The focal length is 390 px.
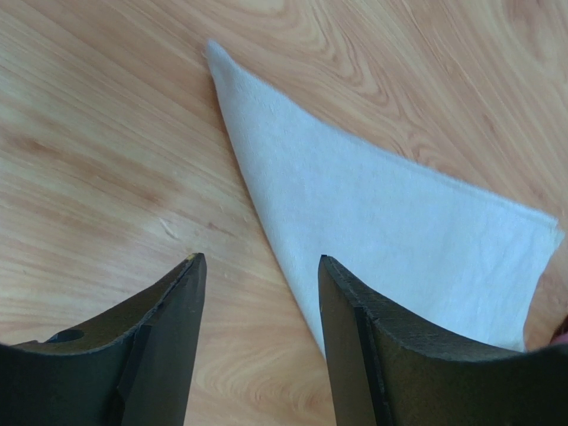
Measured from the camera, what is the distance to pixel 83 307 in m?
0.181

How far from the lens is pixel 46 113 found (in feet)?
0.516

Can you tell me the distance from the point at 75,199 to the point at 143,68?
0.069 meters

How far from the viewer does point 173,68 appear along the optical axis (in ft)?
0.607

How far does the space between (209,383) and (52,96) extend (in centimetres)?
18.1

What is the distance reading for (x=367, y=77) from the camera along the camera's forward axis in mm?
261

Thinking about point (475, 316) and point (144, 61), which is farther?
point (475, 316)

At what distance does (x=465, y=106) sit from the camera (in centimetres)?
33.2

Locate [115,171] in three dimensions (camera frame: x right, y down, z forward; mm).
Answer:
(-80, -20, 179)

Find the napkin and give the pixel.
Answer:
(386, 213)

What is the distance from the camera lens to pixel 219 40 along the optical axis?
7.73 inches

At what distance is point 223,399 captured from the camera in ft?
0.796

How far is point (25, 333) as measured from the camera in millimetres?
168

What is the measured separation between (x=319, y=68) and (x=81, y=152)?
0.477 ft

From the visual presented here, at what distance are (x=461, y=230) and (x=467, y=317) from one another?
0.104 meters

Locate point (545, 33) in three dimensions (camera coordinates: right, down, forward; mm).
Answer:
(253, -174, 384)

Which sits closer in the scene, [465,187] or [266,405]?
[266,405]

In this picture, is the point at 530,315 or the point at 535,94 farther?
the point at 530,315
